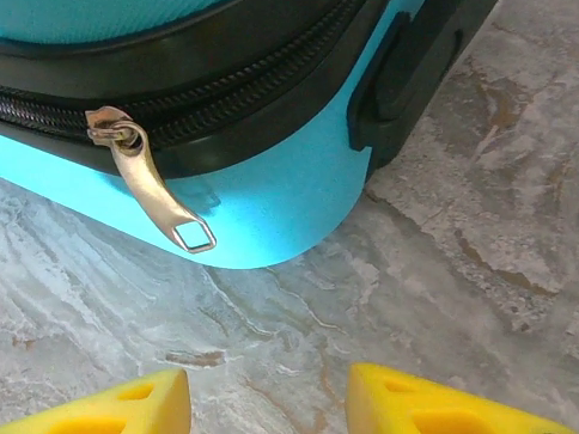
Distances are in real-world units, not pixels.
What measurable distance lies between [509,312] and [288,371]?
80mm

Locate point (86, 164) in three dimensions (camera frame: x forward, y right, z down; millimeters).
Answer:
(111, -50, -13)

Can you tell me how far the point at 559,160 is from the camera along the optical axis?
196mm

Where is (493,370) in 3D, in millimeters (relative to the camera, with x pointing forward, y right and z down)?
(159, 68, 51)

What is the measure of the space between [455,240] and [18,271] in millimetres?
198

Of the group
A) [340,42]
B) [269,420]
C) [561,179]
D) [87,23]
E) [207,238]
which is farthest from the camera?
[561,179]

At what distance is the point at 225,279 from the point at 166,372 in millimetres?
108

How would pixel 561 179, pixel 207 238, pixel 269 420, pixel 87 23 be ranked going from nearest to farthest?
1. pixel 87 23
2. pixel 207 238
3. pixel 269 420
4. pixel 561 179

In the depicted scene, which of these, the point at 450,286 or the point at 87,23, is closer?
the point at 87,23

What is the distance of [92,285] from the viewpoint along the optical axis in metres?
0.205

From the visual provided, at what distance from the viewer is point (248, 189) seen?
12.4cm

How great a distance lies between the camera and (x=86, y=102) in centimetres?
9.6

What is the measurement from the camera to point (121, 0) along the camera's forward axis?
0.257 feet

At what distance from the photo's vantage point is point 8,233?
9.07 inches

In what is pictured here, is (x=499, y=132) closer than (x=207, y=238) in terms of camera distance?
No

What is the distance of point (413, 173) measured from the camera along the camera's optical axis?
0.674 ft

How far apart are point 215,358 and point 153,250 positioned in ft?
0.197

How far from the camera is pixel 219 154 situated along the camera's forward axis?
103 millimetres

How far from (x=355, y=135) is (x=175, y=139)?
2.29 inches

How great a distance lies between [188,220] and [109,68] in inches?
1.51

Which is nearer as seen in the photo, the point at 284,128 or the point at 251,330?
the point at 284,128

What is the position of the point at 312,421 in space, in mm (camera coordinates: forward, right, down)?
(160, 8, 70)

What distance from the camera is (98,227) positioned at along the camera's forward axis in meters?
0.222
